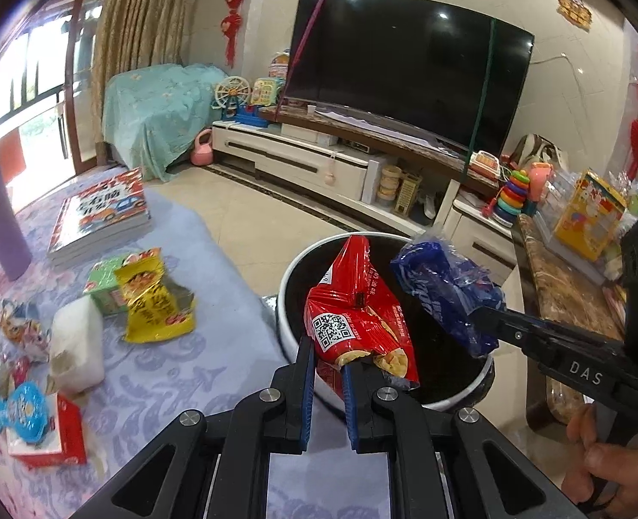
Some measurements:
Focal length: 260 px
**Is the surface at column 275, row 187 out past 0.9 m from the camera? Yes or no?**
Yes.

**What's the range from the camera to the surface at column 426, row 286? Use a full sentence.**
From the viewpoint of this photo, the surface at column 426, row 286 is 0.16 m away.

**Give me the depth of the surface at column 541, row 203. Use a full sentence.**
From where the picture was taken, the surface at column 541, row 203 is about 0.60 m away.

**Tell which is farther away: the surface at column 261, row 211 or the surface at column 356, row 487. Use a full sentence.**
Of the surface at column 261, row 211 and the surface at column 356, row 487, the more distant from the viewpoint is the surface at column 261, row 211.

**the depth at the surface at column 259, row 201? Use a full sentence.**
The distance between the camera and the surface at column 259, row 201 comes out to 1.31 m.

